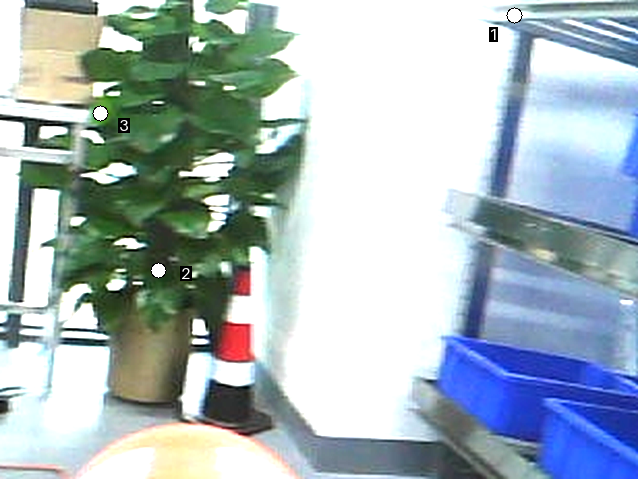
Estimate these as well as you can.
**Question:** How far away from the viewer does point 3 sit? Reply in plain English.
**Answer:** I'd estimate 3.47 m.

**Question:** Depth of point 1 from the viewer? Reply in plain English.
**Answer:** Depth: 2.71 m.

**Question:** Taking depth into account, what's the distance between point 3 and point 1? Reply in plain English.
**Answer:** Somewhere around 1.45 m.

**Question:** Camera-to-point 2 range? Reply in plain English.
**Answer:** I'd say 3.64 m.

